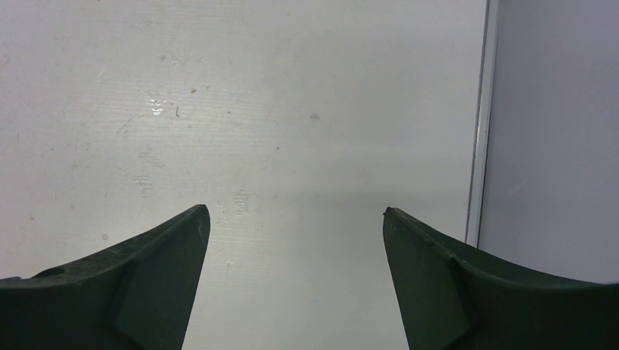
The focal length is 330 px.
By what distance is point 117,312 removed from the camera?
0.240 feet

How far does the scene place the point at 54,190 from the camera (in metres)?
0.342

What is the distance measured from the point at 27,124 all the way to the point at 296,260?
1.050 feet

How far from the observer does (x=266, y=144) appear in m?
0.356

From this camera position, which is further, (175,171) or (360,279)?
(360,279)

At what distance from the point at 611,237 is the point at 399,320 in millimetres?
218

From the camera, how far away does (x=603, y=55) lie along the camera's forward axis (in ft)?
0.910

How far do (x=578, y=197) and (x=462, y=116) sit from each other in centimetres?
13.2

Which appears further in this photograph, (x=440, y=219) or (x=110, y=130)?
(x=440, y=219)

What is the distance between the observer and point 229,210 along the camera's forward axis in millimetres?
359

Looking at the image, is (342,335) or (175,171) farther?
(342,335)

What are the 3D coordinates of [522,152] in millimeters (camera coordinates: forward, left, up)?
(359, -230, 24)

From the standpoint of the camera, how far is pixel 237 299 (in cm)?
36.8

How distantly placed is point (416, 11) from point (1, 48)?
434mm

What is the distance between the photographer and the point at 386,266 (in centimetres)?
37.9

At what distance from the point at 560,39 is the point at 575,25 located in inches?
0.63

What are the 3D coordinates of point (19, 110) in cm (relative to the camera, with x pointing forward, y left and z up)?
(33.2, 30.3, 6.7)

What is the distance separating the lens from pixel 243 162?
1.167ft

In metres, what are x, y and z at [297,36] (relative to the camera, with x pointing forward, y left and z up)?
(0.348, 0.013, 0.148)

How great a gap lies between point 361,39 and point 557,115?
206 millimetres

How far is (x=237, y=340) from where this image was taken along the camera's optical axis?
0.373 meters
